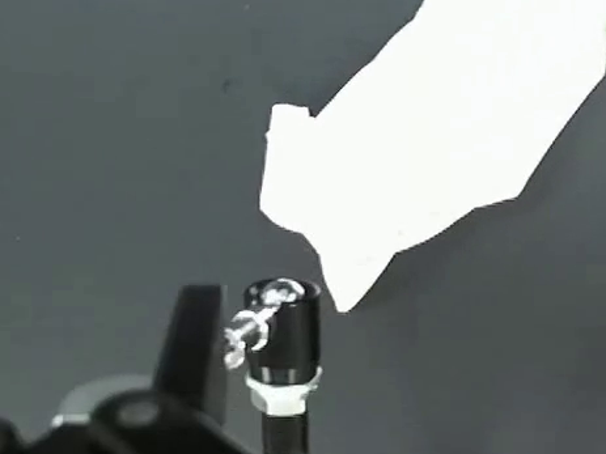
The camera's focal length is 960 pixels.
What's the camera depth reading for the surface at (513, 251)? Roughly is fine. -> 0.59 metres
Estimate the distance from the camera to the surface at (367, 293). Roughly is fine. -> 0.63 metres
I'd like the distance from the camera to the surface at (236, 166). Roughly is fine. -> 0.62 metres
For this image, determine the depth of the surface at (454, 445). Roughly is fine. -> 0.65 metres
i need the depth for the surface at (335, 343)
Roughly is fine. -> 0.65 metres
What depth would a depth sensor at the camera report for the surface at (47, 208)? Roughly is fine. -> 0.68 metres
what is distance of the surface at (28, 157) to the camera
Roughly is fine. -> 0.67 metres
